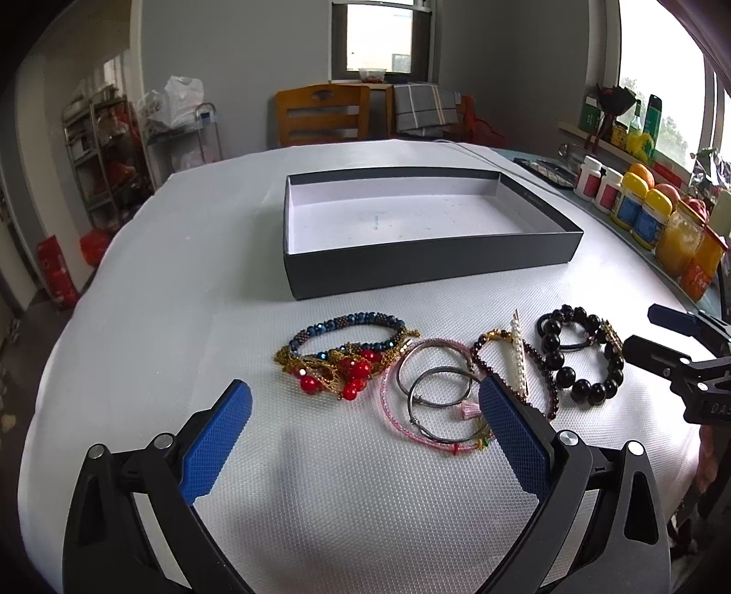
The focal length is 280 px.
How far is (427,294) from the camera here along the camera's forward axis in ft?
0.69

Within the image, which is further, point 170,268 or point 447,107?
point 447,107

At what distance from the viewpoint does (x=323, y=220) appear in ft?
0.94

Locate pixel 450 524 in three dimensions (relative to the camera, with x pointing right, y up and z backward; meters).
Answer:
(0.040, -0.105, -0.098)

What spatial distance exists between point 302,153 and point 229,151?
2.807 feet

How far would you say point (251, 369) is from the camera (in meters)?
0.16

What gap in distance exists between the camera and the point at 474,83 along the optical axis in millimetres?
1028

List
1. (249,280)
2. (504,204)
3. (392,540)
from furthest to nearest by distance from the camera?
(504,204) > (249,280) > (392,540)

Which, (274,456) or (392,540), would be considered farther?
(274,456)

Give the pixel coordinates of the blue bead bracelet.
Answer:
(351, 323)

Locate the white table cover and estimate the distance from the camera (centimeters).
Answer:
(193, 284), 21.7 centimeters

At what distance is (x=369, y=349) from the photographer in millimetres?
167

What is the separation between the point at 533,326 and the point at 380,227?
0.17m

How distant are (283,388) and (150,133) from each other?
1296 mm

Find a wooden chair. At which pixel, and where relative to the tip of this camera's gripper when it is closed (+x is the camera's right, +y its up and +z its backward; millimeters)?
(321,114), offset (-193, 864, -908)

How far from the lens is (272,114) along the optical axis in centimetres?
102.1

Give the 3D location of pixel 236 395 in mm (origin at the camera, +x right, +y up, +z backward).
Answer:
(-50, -36, -97)

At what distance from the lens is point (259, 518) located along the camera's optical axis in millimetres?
98

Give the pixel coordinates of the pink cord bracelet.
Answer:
(401, 420)

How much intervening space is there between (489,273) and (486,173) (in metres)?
0.20

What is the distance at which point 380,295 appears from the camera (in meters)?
0.21
